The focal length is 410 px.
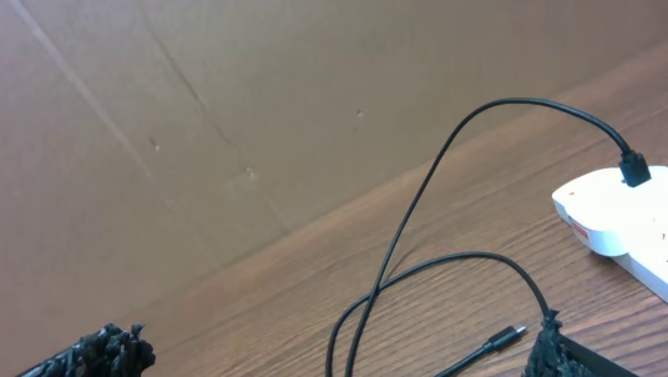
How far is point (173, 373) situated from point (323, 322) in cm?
21.5

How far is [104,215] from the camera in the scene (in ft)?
2.180

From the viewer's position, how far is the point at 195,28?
0.561 m

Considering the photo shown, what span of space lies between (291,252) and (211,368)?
0.198 meters

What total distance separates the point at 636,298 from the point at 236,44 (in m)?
0.530

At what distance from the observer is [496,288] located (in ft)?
1.107

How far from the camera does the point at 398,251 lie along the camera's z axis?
460 mm

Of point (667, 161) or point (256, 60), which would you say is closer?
point (667, 161)

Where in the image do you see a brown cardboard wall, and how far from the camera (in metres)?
[191,114], 0.604 metres

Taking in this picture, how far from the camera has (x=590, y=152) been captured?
1.408 ft

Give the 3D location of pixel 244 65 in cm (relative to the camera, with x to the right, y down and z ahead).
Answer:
(-12.6, -17.3, 57.8)

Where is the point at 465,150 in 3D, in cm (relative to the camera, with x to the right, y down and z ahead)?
(19.1, -5.5, 58.7)

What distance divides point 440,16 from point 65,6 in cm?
50.8

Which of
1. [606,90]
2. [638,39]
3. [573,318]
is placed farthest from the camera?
[638,39]

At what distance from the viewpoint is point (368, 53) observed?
1.872ft

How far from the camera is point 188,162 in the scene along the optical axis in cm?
63.1

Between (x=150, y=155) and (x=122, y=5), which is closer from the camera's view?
(x=122, y=5)

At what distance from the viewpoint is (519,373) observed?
26.5 centimetres
